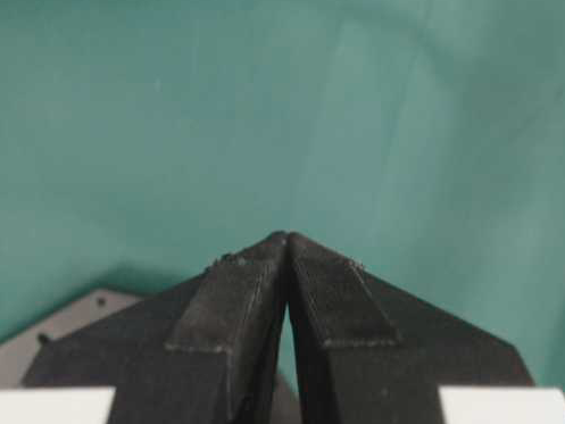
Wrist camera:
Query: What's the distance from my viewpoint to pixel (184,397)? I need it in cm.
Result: 6.2 cm, roughly.
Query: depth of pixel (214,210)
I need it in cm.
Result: That's 41.2 cm.
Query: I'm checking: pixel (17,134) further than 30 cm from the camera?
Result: yep
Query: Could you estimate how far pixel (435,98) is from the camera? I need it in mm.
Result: 414 mm from the camera.
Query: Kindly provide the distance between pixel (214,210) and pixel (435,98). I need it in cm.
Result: Just about 14.2 cm.
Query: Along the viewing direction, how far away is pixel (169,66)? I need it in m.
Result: Maybe 0.392 m.
